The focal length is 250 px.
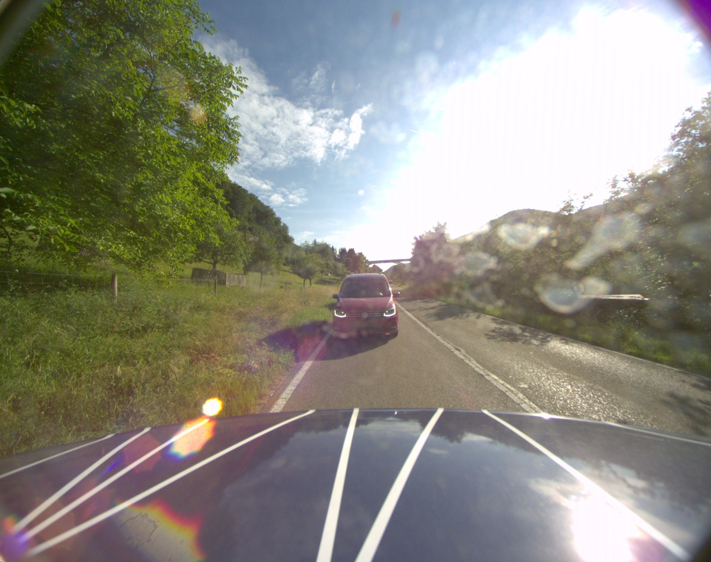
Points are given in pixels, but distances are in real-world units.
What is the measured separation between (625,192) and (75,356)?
542 inches

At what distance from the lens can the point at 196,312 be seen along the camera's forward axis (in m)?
7.64

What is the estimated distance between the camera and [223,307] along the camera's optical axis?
8320 millimetres

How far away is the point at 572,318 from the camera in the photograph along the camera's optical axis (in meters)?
9.28

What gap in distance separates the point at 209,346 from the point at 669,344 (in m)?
10.6

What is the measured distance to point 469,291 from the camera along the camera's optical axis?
16119mm

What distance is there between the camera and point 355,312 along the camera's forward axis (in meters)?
6.27

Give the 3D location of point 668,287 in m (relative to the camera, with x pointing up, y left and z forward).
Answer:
(-0.08, -6.94, 5.56)

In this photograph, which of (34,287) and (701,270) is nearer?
(701,270)

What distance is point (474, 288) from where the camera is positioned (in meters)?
16.0

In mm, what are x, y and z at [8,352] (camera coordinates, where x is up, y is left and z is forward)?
(-872, 4448, 3184)

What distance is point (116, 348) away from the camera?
15.8ft

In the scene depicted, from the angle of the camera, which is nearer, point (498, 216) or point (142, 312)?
point (142, 312)

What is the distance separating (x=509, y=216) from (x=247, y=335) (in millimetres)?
22069

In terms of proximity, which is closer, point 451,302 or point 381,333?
point 381,333

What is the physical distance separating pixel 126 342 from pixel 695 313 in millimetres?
12182

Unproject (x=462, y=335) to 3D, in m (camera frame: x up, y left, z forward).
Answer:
(-1.47, -3.03, 7.18)

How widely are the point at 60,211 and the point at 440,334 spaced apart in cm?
821

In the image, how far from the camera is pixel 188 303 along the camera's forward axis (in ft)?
26.5

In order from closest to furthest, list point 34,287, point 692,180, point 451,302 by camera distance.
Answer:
point 692,180 < point 34,287 < point 451,302

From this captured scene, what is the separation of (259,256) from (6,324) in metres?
20.3

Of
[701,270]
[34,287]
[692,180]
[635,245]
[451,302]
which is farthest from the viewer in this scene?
[451,302]

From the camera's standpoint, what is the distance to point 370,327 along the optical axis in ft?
19.7
